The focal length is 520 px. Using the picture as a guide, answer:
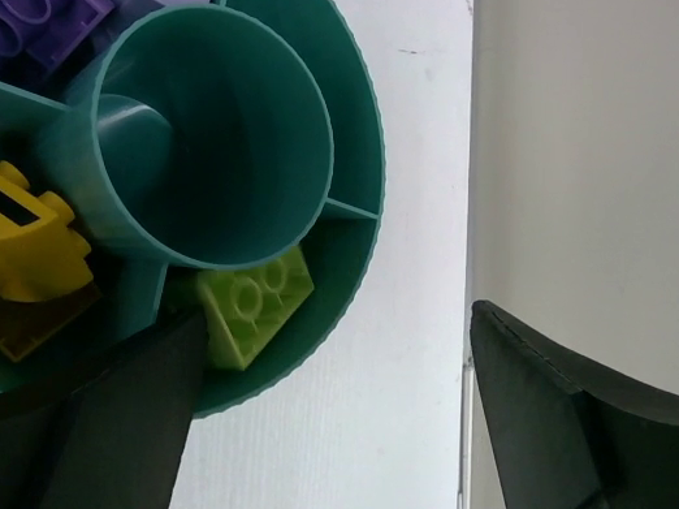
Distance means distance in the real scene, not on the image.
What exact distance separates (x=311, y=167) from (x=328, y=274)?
0.055 metres

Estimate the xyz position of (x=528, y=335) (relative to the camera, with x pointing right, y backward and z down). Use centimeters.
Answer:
(4.2, -11.3, 1.8)

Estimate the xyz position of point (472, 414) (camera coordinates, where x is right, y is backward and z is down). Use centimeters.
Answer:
(10.3, -39.4, 12.4)

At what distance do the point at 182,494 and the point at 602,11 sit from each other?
14.95 inches

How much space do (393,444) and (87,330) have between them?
22.6 cm

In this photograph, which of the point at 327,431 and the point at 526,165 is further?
the point at 526,165

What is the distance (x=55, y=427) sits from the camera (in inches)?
3.04

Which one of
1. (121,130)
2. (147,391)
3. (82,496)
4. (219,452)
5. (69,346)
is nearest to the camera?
(82,496)

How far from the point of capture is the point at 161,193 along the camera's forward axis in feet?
0.659

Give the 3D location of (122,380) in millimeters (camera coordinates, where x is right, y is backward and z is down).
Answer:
(-41, -98, 24)

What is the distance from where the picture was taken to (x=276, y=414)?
0.897ft

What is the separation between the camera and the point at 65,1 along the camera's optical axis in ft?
0.445

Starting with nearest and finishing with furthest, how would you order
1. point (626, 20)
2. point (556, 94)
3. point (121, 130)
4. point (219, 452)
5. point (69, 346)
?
point (69, 346), point (121, 130), point (219, 452), point (626, 20), point (556, 94)

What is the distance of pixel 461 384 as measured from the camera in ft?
1.236

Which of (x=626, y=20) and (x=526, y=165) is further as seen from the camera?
(x=526, y=165)

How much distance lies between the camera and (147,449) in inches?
4.29

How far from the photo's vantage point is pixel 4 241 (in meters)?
0.118

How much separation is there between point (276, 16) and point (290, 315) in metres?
0.106

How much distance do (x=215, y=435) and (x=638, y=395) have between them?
214 millimetres

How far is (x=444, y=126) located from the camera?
1.157 feet

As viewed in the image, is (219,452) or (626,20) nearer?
(219,452)

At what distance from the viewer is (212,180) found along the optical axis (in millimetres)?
186

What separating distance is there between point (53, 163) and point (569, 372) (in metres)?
0.124
